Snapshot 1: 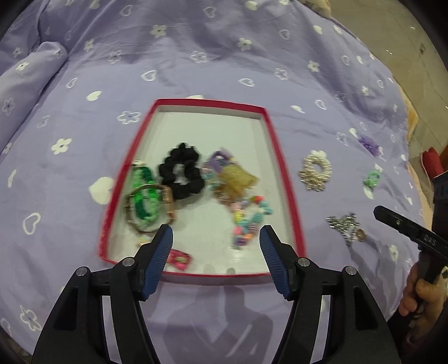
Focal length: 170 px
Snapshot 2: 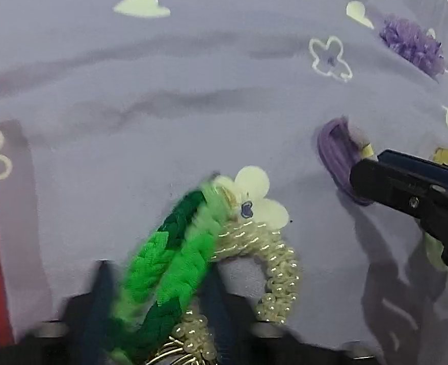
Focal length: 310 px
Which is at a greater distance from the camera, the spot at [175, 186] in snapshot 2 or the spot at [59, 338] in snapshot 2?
the spot at [175, 186] in snapshot 2
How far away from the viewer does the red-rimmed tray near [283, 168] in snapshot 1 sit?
approximately 22.6 cm
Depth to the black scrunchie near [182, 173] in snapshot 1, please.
approximately 22.0 cm
